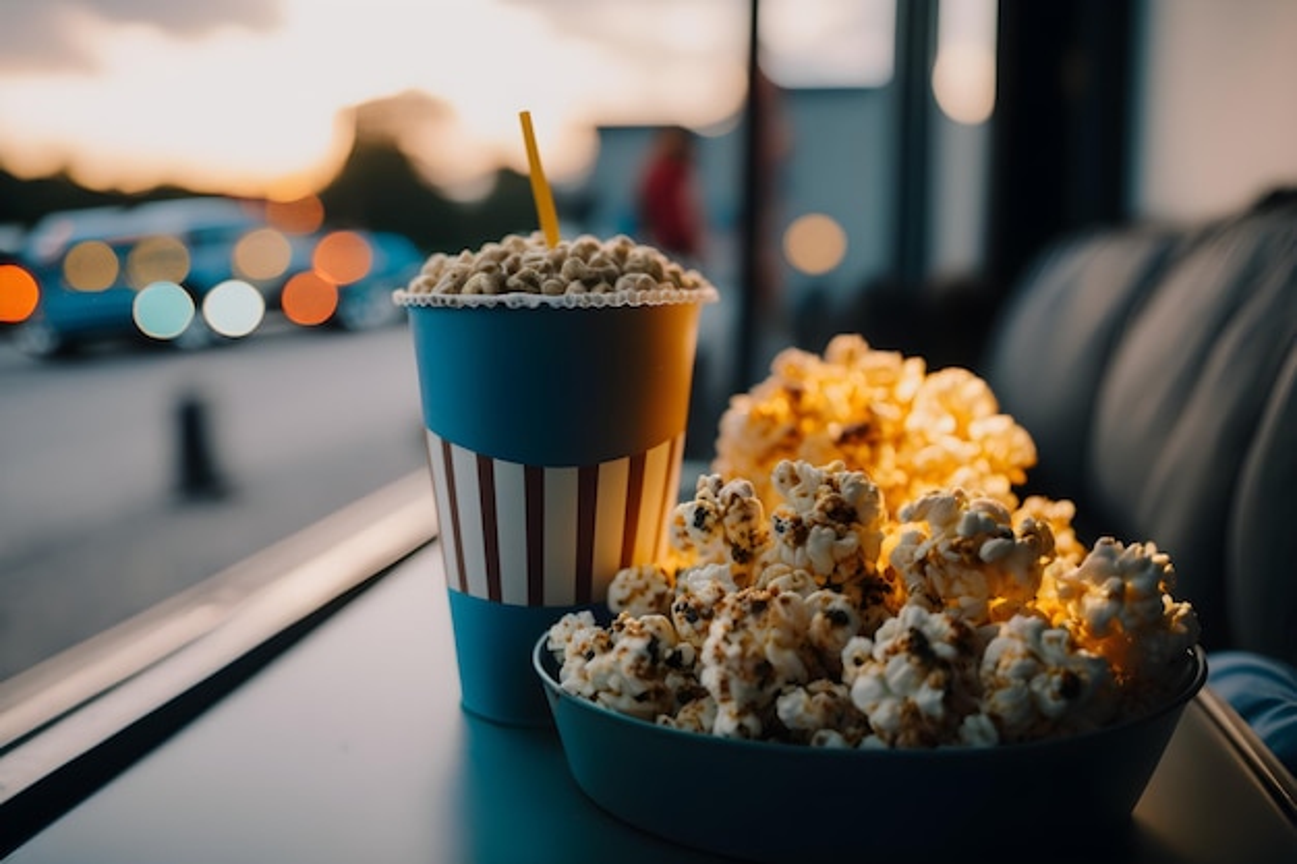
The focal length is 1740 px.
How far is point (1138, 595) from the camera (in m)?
0.445
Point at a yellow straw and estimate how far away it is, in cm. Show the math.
Pixel: (539, 185)
Endpoints: (523, 112), (554, 245)
Apparent span = sqrt((554 - 523)^2 + (245 - 112)^2) = 137 px
Physical span ≈ 4.5 cm
Distance = focal length * physical span / apparent span = 1740 * 4.5 / 137 = 57.2 cm
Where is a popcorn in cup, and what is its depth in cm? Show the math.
Pixel: (548, 438)
Endpoints: (502, 720), (581, 239)
Apparent span = sqrt((581 - 502)^2 + (720 - 239)^2) = 487 px
Physical span ≈ 14.8 cm
Distance = focal length * physical span / apparent span = 1740 * 14.8 / 487 = 52.9 cm
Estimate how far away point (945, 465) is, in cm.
57.1
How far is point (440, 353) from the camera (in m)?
0.528
